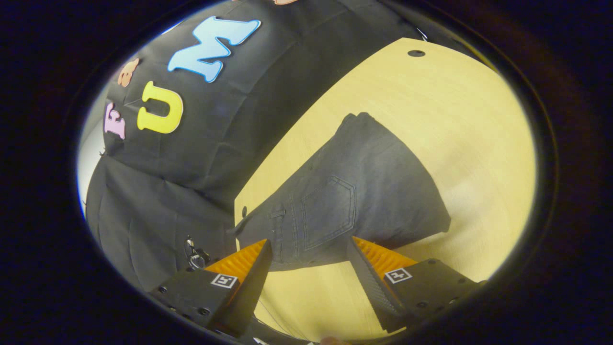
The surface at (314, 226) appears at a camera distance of 0.235 meters.
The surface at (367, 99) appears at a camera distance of 0.294 meters.
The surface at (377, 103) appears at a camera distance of 0.266 meters.
